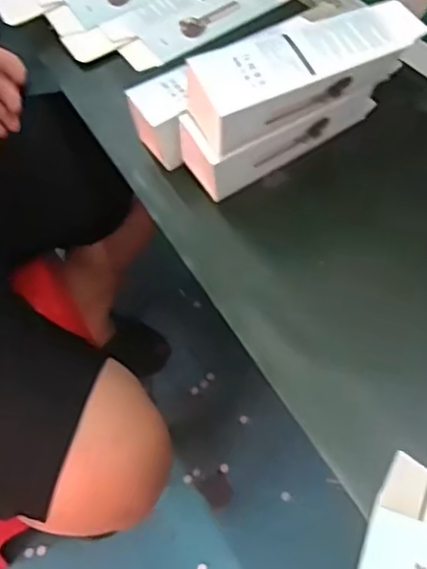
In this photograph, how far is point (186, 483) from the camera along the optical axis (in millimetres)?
1203

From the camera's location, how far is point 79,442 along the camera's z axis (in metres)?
0.635

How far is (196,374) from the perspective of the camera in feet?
4.347

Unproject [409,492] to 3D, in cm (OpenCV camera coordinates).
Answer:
(9.8, 10.3, 32.8)

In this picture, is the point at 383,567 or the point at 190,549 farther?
the point at 190,549

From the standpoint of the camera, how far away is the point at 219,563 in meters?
1.099

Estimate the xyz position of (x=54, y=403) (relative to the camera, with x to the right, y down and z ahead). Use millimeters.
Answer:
(-161, 119, 687)

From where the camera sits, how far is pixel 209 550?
44.11 inches

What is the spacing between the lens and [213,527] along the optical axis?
114.1 centimetres

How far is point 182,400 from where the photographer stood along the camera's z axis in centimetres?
133.4

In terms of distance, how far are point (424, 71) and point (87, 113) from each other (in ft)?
1.140

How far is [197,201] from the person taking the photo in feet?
1.898

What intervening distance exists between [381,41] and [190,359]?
92.0 centimetres

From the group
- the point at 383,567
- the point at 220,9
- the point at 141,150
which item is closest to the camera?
the point at 383,567

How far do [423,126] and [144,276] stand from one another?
81.1 cm

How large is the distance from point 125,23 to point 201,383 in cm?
77.1

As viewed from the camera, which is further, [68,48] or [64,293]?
[64,293]

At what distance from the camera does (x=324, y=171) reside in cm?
57.1

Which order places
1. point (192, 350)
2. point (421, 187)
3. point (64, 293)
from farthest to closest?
point (192, 350) > point (64, 293) > point (421, 187)

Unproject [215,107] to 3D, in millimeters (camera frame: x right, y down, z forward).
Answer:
(2, -129, 466)

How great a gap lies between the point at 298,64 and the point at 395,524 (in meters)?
0.329

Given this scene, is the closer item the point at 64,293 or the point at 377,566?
the point at 377,566

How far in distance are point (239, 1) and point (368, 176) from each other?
31.9 cm
